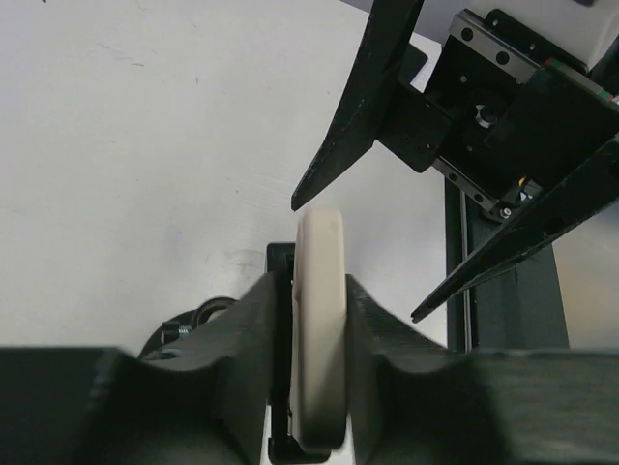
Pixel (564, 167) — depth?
around 17.4 centimeters
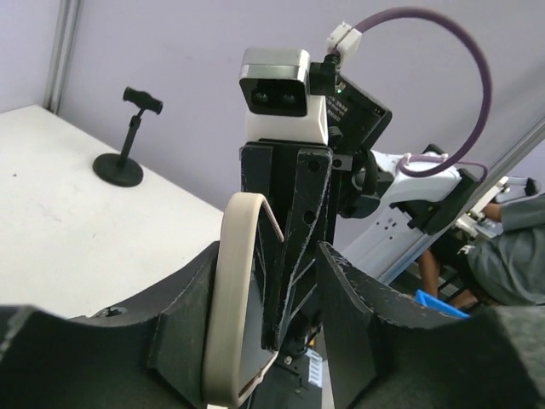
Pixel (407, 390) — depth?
around 5.5 centimeters
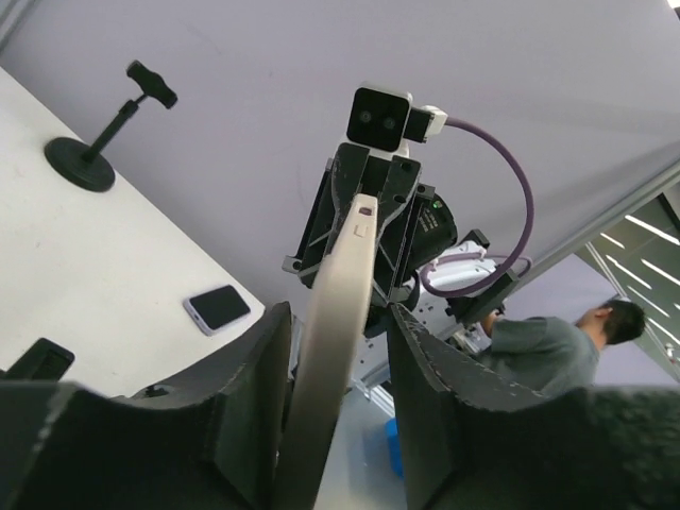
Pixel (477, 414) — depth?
around 4.7 centimeters
